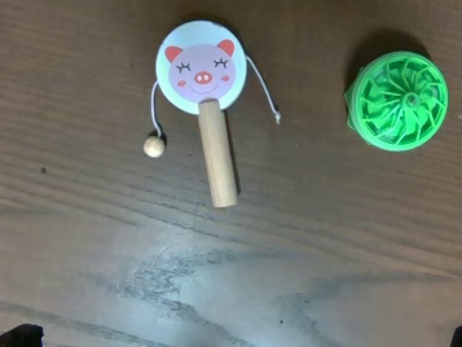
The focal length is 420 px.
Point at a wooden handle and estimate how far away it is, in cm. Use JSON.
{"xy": [212, 117], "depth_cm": 23.1}
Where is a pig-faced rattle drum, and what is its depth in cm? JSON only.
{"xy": [201, 57], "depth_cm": 22.8}
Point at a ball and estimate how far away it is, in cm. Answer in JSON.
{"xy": [154, 145], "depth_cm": 23.9}
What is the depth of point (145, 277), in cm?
26.1
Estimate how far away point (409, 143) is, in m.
0.225
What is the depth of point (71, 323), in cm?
26.5
